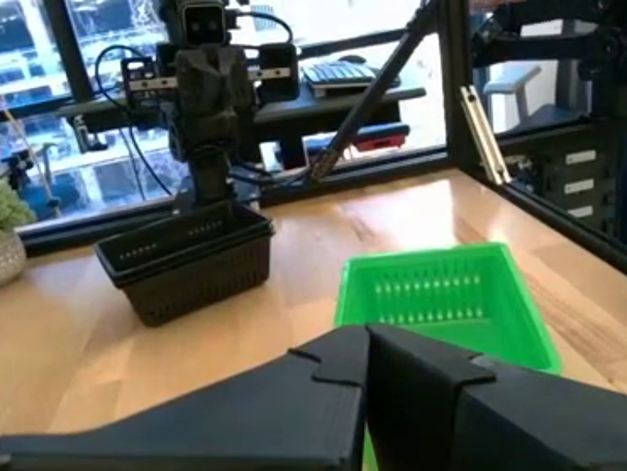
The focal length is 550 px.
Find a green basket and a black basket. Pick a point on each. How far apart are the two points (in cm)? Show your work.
Green basket: pixel (448, 293), depth ≈ 40.9 cm
Black basket: pixel (183, 261), depth ≈ 50.9 cm
Difference in the image plane ≈ 22.2 cm
Depth difference = 50.9 − 40.9 = 10.0 cm
Distance = √(difference in the image plane² + depth difference²) = √(22.2² + 10.0²) = 24.3 cm
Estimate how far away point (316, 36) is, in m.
3.261
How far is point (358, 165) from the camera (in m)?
0.857
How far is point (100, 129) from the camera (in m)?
1.214
